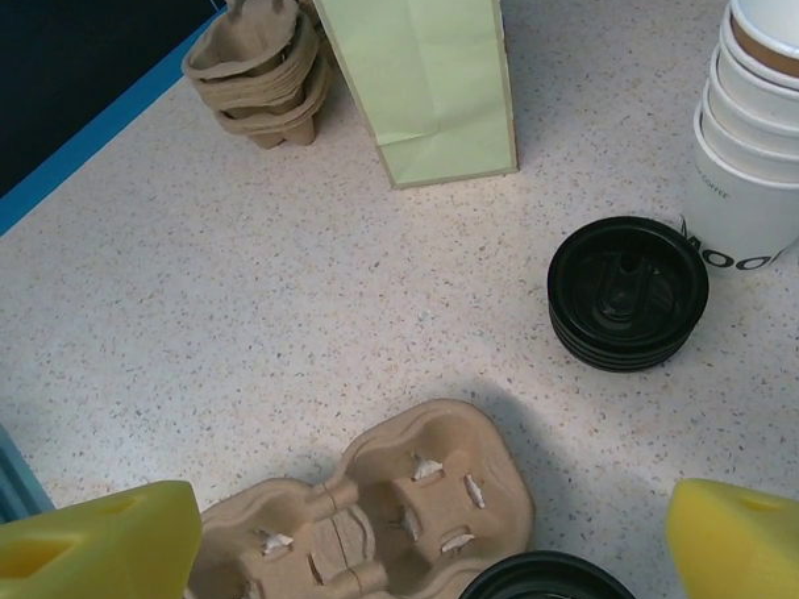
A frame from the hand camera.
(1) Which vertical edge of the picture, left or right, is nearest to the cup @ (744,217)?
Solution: right
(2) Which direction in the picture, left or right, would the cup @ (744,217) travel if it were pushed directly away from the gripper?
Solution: right
